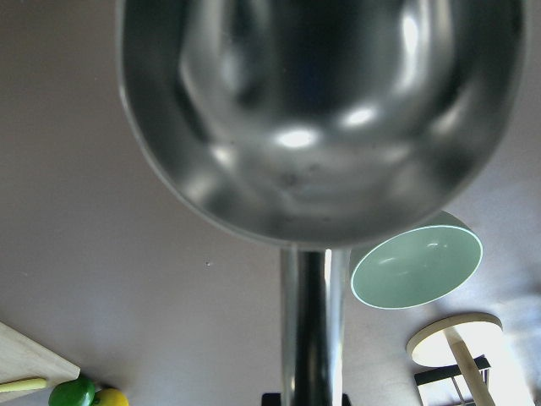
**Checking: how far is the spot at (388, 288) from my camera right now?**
About 44.2 centimetres.

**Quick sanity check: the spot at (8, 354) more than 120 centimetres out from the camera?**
Nope.

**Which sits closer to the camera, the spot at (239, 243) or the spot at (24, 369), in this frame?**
The spot at (239, 243).

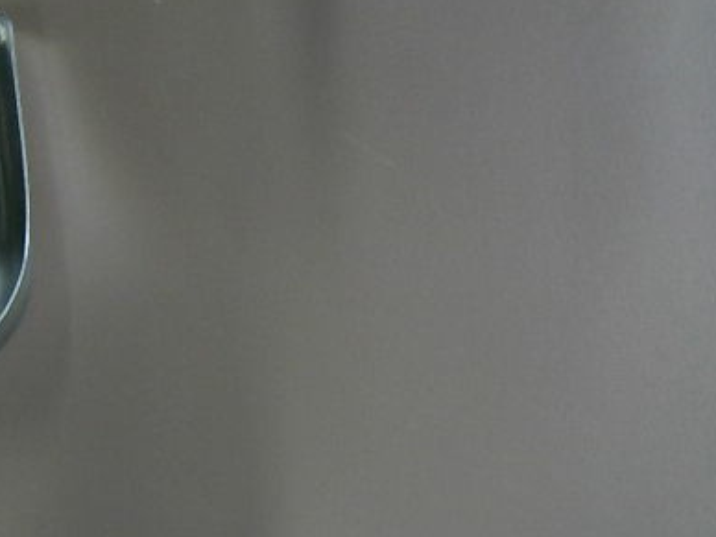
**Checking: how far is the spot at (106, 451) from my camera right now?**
About 32.9 centimetres.

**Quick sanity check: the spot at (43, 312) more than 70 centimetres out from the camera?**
Nope.

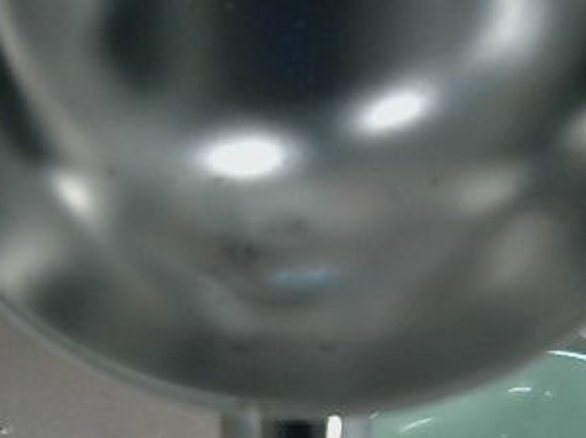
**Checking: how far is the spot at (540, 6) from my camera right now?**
About 13.9 centimetres.

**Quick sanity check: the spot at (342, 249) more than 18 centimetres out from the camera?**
Nope.

